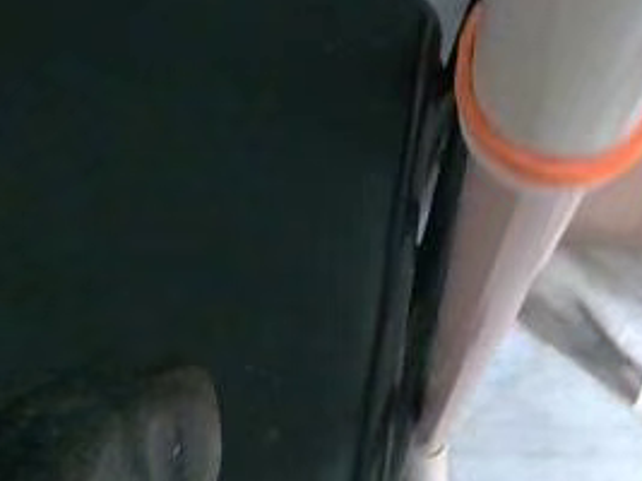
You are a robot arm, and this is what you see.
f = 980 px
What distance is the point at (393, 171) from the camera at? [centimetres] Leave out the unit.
44.0

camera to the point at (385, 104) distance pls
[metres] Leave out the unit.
0.461

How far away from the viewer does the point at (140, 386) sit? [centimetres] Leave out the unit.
8.7

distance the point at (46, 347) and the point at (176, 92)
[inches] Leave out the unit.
5.3

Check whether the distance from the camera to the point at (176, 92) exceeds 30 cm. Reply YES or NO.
YES

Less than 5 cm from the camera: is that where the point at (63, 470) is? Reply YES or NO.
NO

